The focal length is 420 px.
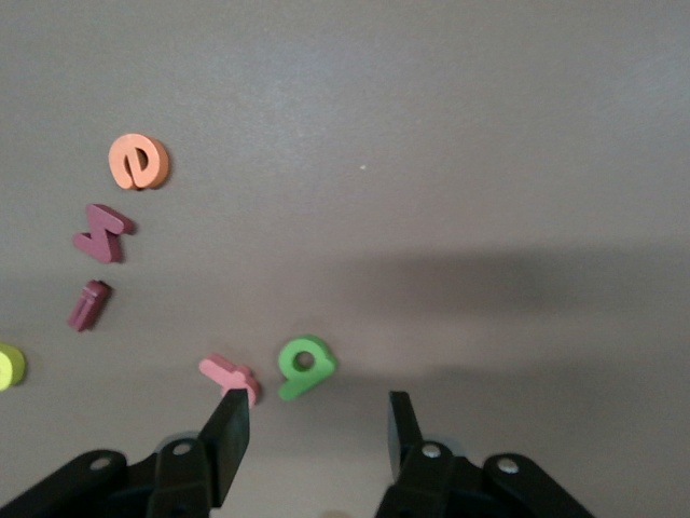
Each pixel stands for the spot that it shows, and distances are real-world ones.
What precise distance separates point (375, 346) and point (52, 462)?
0.651ft

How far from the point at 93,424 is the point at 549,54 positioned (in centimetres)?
29.4

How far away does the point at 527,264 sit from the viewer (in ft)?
0.63

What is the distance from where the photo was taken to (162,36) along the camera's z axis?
0.19m

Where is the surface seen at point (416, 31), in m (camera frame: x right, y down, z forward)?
(0.030, -0.100, 0.181)

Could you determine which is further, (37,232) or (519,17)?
(37,232)

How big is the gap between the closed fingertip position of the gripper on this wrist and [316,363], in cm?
4.0

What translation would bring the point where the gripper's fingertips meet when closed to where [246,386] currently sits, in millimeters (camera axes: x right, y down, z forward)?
(-40, 3, 44)

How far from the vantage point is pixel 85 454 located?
105 millimetres

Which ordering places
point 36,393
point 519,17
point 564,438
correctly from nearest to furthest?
1. point 519,17
2. point 564,438
3. point 36,393

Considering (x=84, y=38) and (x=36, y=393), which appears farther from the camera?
(x=36, y=393)

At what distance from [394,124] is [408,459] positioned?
0.453ft

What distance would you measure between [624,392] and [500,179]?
119 millimetres

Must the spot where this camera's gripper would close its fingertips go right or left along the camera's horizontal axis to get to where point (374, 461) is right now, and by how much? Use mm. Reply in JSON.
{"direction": "right", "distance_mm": 25}

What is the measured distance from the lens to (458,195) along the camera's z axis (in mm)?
191

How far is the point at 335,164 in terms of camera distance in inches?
7.62

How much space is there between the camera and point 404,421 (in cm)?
13.2

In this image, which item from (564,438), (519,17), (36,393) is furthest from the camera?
(36,393)

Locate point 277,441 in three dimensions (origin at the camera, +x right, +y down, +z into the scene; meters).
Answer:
(-0.037, 0.096, 0.220)

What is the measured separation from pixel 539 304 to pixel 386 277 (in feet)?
0.24

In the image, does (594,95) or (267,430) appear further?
(267,430)

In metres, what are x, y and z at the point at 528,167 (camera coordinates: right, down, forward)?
(0.081, -0.042, 0.186)

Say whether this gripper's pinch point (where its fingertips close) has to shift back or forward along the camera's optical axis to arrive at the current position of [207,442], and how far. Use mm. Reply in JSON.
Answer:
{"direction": "back", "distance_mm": 45}

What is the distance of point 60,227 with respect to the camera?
0.21 metres

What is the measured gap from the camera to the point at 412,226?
195 mm

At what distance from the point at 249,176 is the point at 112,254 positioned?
3.09 inches

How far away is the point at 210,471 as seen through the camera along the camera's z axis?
11.7cm
